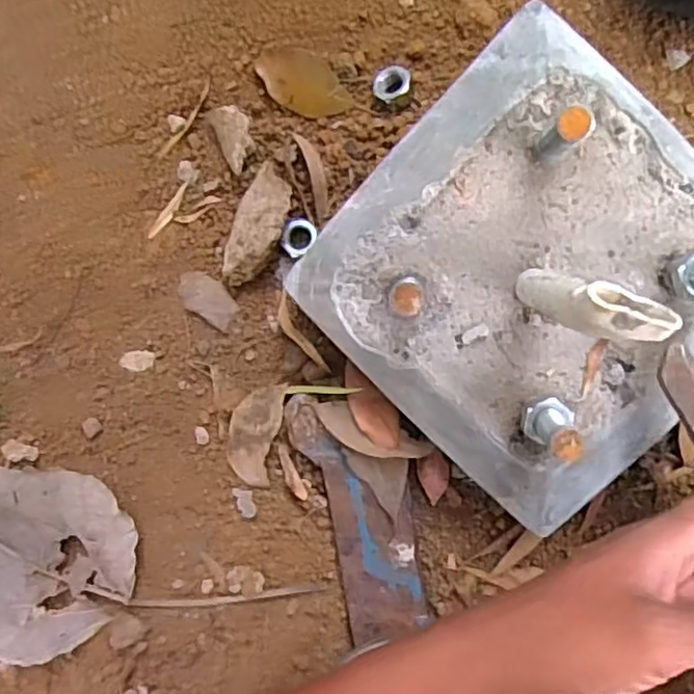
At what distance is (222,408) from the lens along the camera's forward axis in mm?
446

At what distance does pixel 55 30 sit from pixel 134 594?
39.0 cm

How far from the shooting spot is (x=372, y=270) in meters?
0.365

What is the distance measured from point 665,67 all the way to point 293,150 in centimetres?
22.9

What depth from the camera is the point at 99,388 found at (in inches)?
18.28

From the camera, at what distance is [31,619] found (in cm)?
44.6

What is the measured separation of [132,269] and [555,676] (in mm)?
356

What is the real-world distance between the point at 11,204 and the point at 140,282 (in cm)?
11.5

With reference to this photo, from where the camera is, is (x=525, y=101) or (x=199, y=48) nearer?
(x=525, y=101)

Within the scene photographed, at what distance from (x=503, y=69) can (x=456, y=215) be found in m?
0.076

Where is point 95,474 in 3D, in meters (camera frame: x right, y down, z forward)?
(-0.170, 0.086, 0.462)

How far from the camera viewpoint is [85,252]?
473 millimetres

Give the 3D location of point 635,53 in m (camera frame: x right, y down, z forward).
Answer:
(0.172, -0.175, 0.409)

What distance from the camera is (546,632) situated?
265mm

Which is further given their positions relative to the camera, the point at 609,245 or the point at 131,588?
the point at 131,588

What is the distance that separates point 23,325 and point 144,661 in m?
0.244

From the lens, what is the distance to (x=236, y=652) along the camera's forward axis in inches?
17.71

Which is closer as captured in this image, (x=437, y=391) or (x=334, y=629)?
(x=437, y=391)

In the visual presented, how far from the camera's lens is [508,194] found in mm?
354

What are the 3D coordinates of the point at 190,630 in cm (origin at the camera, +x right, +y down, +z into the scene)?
(-10.3, 18.7, 45.2)

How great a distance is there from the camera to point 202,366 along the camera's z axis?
45.6 centimetres
